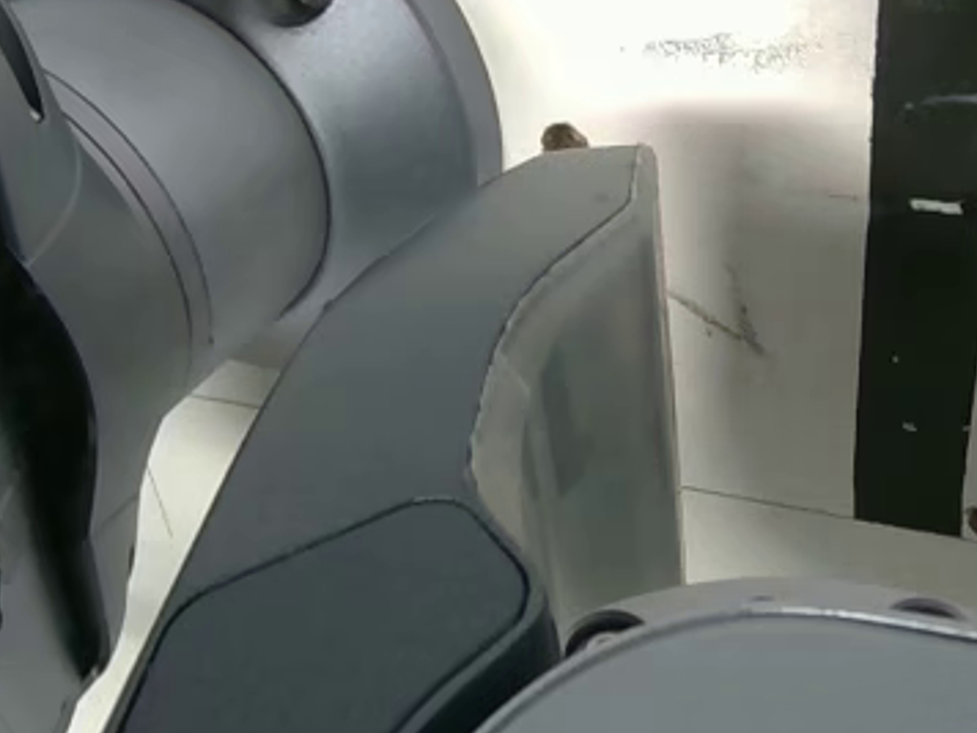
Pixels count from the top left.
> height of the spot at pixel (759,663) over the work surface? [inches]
4.7 inches
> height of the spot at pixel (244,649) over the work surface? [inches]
4.8 inches
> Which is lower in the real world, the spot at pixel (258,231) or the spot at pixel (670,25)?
the spot at pixel (670,25)
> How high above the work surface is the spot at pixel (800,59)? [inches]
0.0 inches
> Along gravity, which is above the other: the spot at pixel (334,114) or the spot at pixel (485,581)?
the spot at pixel (485,581)
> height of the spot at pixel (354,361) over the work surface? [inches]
3.8 inches
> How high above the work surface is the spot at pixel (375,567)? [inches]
4.5 inches
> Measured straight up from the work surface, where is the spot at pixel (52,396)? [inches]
3.2 inches
